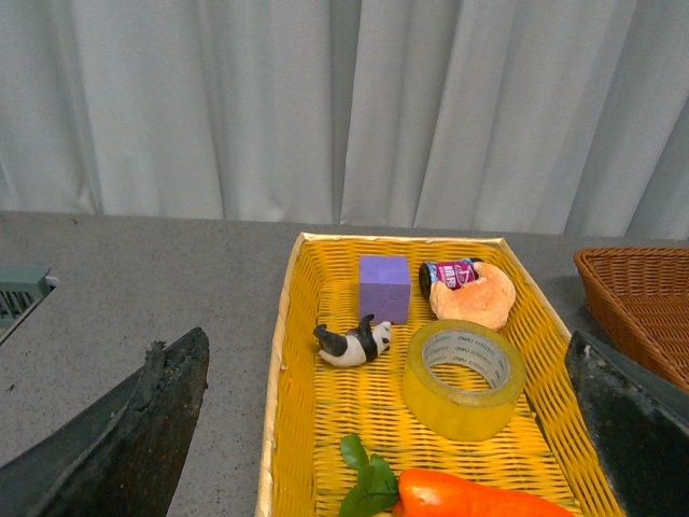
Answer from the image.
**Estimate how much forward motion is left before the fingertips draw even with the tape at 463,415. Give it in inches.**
6.7 inches

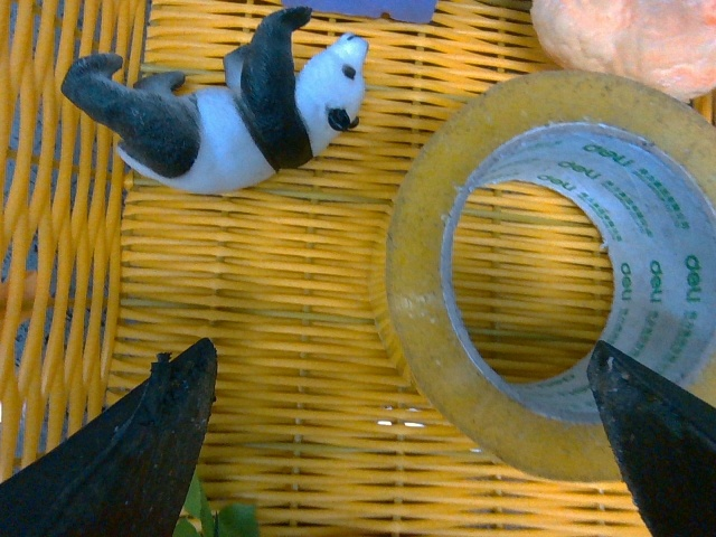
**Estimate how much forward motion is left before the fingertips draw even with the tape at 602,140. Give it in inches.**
1.8 inches

